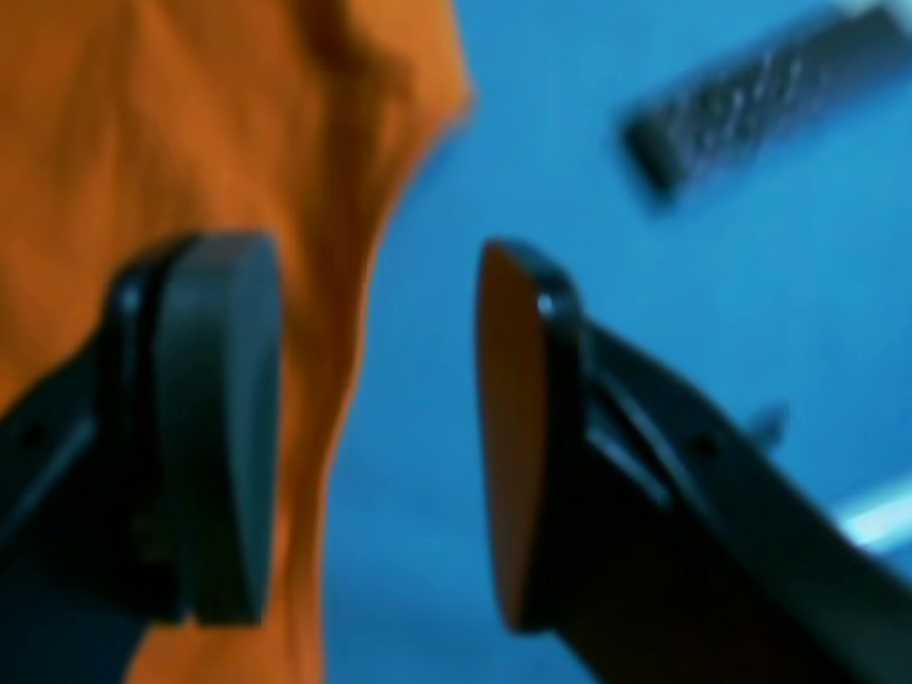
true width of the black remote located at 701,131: 3.5 cm.
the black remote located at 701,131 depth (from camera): 35.6 cm.
